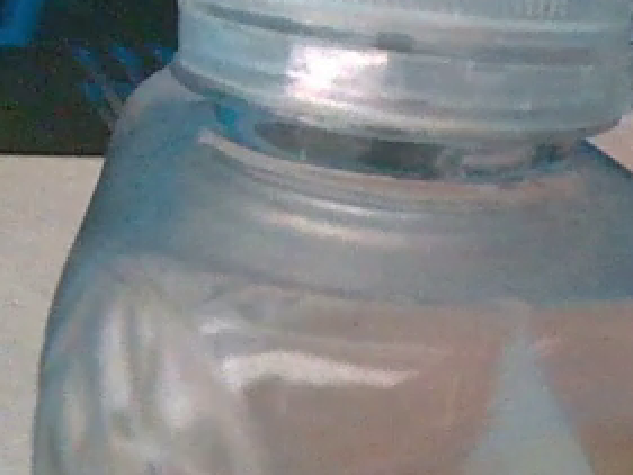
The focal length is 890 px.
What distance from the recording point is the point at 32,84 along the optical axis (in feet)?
2.477

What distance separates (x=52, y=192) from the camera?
81.0cm

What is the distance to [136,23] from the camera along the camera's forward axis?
65.1cm

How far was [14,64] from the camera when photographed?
0.738 m

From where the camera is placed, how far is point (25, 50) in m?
0.717

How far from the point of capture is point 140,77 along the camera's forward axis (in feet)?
2.300

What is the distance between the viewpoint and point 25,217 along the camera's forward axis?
2.630 feet
